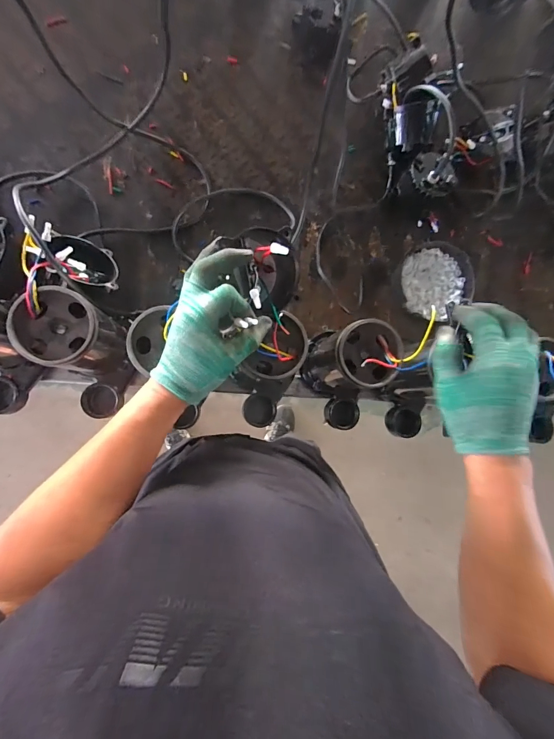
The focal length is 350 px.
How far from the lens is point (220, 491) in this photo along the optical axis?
1.141 feet

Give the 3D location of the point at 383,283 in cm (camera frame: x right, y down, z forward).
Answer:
(19.6, -15.9, 64.4)

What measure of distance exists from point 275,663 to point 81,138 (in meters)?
0.735

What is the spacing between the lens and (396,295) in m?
0.641

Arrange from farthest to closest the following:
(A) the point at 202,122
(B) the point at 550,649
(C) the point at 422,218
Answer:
(C) the point at 422,218 → (A) the point at 202,122 → (B) the point at 550,649

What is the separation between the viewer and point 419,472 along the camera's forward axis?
4.682 ft

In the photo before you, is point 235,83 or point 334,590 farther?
point 235,83

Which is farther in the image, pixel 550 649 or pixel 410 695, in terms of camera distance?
pixel 550 649

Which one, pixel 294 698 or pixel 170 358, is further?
pixel 170 358

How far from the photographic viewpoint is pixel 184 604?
217 mm

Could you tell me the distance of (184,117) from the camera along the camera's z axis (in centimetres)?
57.2

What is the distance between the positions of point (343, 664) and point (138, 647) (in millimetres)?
112

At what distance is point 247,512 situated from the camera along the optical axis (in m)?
0.318

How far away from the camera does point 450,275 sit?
65.1 centimetres

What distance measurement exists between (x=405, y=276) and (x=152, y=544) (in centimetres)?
58.5

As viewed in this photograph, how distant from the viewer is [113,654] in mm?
182

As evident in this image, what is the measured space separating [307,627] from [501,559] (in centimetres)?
23.2

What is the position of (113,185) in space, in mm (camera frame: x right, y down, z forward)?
(-275, -311, 588)

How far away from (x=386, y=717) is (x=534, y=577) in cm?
23.7

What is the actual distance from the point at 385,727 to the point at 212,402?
1237mm

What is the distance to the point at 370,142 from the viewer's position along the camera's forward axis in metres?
0.663

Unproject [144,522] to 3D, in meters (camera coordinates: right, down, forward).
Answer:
(-0.108, 0.125, 0.285)

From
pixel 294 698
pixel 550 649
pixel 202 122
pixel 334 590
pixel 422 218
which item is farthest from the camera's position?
pixel 422 218
